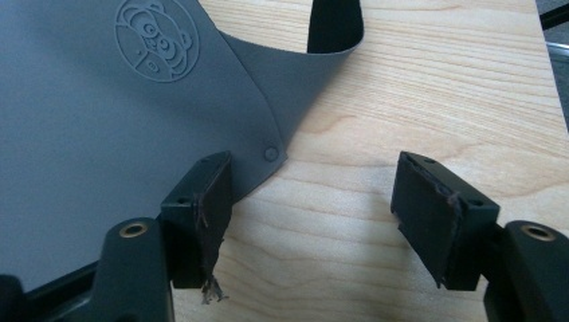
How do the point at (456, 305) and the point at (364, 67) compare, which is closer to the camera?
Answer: point at (456, 305)
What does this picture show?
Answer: A flexible grey item with an embossed cartoon animal face lies on a light wooden surface, with black gripper fingers in front of it.
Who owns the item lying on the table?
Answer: Can't tell from the photo.
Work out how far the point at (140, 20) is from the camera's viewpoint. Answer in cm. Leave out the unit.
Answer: 8.8
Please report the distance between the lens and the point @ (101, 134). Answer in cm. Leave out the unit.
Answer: 10.8
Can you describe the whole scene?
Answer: A smooth, dark grey flexible sheet with a round cartoon animal emblem and a curved strap lies on a pale wood-grain tabletop. Two black gripper fingers reach in from the lower left and lower right, and the left one has some frayed strands hanging from it. A bit of the area beyond the table shows at the upper right.
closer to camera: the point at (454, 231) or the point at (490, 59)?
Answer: point at (454, 231)
